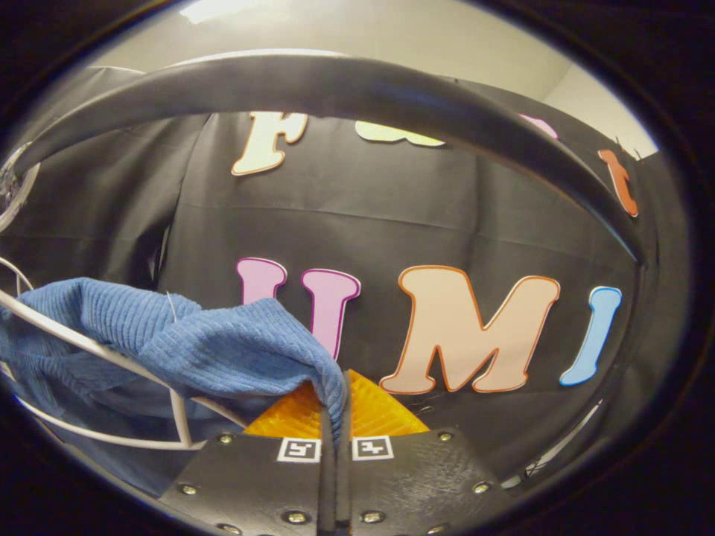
Measured from the camera, the garment at (191,347) is 0.087 m away.
Going straight from the garment at (191,347) to the spot at pixel (293,134) covers 0.638 m.
The spot at pixel (320,403) sits 0.092 m from the camera.
In camera coordinates, the spot at pixel (508,291) has a depth of 0.392 m.
